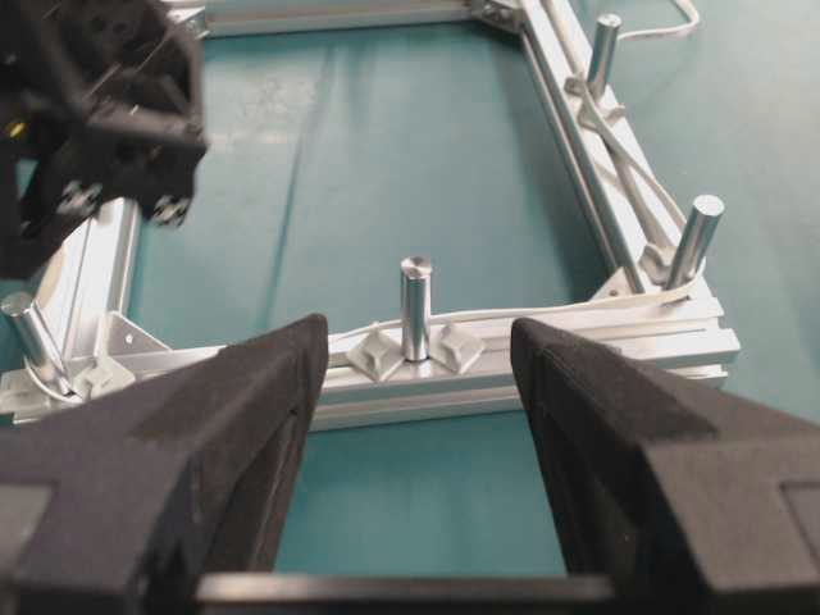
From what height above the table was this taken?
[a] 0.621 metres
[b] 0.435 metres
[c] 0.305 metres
[c] 0.305 metres
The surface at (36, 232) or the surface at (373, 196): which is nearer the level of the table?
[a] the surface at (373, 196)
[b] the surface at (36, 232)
[a] the surface at (373, 196)
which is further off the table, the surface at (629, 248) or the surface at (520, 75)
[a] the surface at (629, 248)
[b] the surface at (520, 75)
[a] the surface at (629, 248)
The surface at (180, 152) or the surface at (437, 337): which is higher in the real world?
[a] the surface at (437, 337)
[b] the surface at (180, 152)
[b] the surface at (180, 152)
